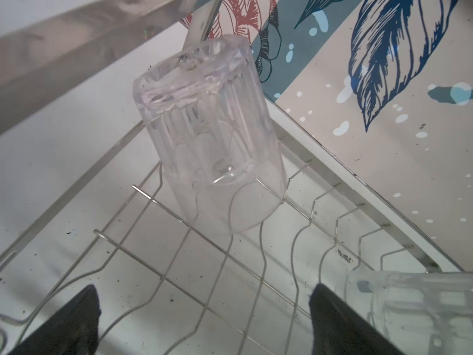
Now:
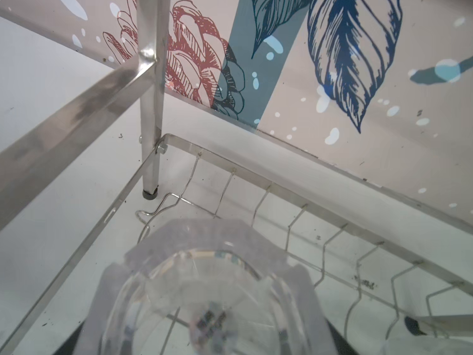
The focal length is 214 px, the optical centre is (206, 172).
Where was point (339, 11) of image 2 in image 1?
[394, 6]
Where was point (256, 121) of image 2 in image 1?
[276, 95]
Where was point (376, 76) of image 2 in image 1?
[400, 81]
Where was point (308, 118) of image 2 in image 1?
[326, 105]
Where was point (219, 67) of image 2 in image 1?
[258, 28]
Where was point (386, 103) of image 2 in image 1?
[399, 110]
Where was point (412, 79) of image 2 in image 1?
[429, 93]
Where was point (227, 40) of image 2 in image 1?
[277, 0]
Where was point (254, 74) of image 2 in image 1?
[291, 46]
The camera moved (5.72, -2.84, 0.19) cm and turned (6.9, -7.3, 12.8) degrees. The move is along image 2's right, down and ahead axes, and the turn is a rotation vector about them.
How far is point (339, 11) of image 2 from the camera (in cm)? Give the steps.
Match in image 1: (394, 6)
Lens distortion: small, but non-square pixels can throw off triangulation
Depth by eye ≈ 24.3 cm
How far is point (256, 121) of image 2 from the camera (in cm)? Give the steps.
Match in image 1: (276, 95)
Lens distortion: small, but non-square pixels can throw off triangulation
Depth by eye ≈ 36.8 cm
